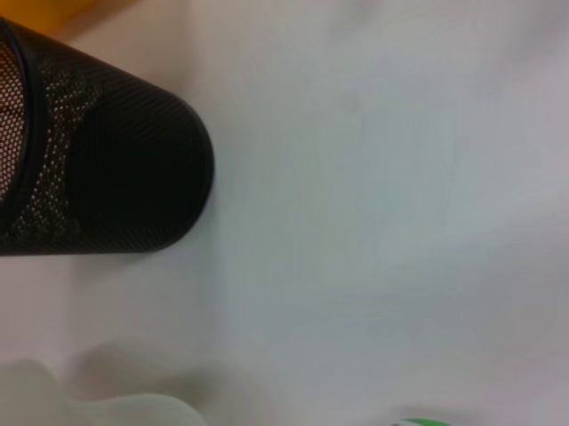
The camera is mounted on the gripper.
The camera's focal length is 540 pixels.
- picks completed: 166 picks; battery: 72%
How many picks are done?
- 166 picks
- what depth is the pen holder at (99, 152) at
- 179 millimeters
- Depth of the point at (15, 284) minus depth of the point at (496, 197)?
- 91 millimeters
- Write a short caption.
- A black mesh cup lying on its side on a pale surface.
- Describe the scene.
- A black mesh cup lies on its side at the left of a pale, mostly empty surface. Part of a yellow-orange object shows in the top left corner, and a whitish rounded object is at the bottom left. A small bit of something green peeks in at the bottom edge.
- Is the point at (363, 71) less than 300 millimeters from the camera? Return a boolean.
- True
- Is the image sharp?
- No, it looks rather soft and blurry, though some of the mesh texture is still visible.
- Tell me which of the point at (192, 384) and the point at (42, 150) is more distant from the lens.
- The point at (192, 384)
